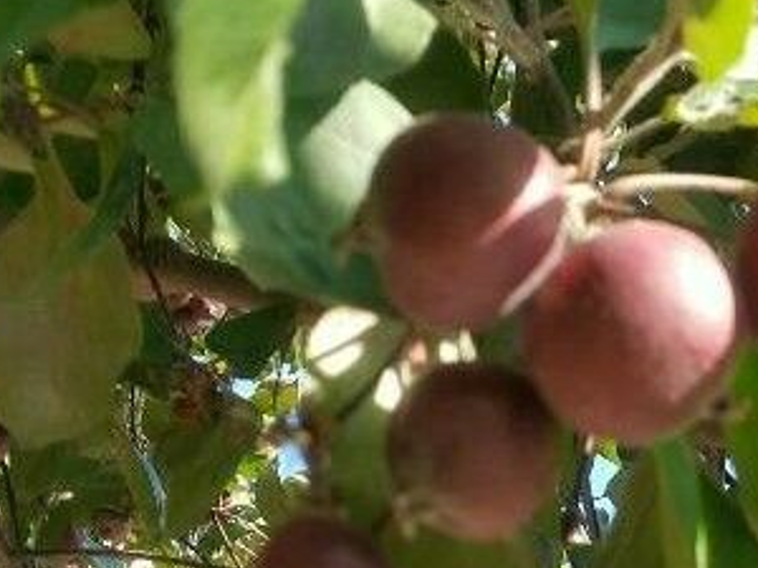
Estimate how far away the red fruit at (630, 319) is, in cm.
17.6
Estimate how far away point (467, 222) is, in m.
0.176
